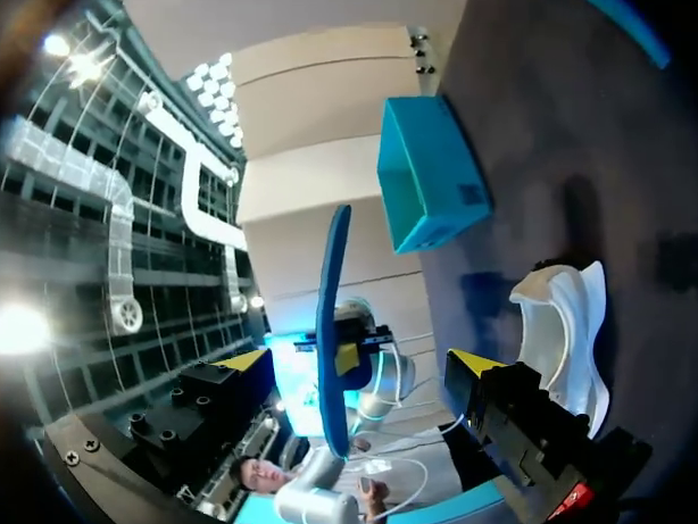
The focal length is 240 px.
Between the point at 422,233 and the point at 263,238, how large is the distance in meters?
1.549

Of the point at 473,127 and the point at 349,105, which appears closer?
the point at 473,127

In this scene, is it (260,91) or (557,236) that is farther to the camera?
(260,91)

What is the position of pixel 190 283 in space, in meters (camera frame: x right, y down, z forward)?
(-4.203, 0.548, 5.322)

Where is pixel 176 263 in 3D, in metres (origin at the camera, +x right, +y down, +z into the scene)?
(-4.354, 0.008, 4.914)

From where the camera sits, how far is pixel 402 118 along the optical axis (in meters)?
0.420

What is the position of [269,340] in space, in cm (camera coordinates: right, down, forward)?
(-61.6, 60.2, 171.5)

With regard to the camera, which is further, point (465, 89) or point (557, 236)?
point (465, 89)

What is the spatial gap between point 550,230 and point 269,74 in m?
2.379

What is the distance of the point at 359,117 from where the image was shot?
192.6 centimetres

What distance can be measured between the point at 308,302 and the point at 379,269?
2.179 ft

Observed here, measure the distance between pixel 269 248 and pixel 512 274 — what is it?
1.748 metres

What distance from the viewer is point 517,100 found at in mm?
224

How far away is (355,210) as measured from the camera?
175.4cm

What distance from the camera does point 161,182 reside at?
13.659ft

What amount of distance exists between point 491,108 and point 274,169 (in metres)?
1.939

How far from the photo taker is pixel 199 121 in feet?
14.601

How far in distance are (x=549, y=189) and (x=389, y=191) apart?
574 millimetres

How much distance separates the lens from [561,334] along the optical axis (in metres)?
0.211

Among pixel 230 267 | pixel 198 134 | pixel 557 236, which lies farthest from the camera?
pixel 230 267

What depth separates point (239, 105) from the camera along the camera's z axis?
1713 millimetres

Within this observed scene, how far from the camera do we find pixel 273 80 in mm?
1638

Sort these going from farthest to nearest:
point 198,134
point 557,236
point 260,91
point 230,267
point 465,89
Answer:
point 230,267, point 198,134, point 260,91, point 465,89, point 557,236
